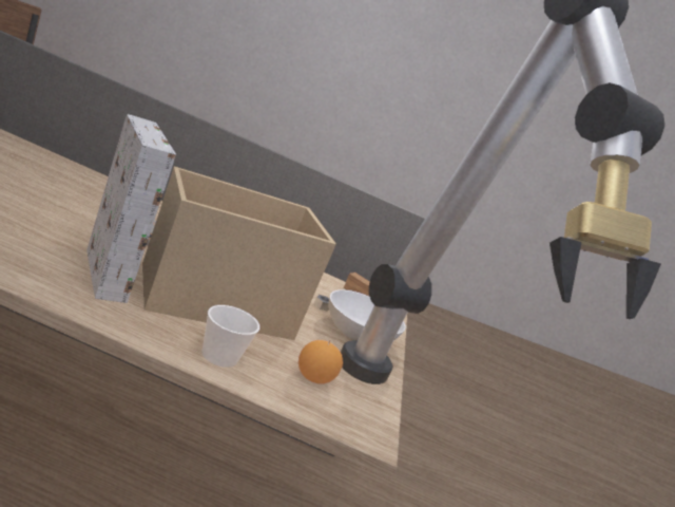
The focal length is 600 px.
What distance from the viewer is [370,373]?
1.149 metres

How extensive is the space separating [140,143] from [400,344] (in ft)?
2.439

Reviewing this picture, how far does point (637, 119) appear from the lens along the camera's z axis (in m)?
0.821

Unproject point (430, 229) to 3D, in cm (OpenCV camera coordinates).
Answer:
(16.7, -4.2, 106.6)

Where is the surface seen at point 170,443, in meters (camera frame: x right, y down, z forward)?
(-0.476, 0.539, 1.700)

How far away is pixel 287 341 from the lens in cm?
118.7

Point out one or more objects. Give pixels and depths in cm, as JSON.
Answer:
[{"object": "block", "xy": [357, 284], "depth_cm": 157.1}, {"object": "cup", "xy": [227, 341], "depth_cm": 98.3}, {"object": "box", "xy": [128, 208], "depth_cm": 100.0}]

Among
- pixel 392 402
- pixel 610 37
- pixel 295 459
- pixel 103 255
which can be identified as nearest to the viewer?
pixel 610 37

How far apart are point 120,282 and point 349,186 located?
816 mm

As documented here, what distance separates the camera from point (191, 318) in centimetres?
111.4

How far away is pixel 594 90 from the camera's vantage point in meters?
0.857

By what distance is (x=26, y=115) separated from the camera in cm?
178.9

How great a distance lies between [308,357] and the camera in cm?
105.2

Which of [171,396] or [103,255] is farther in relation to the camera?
[171,396]

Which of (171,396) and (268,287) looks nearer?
(268,287)

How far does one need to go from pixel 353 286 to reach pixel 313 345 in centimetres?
52.5

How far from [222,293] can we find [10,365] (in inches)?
39.00

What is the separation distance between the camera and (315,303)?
4.620 ft
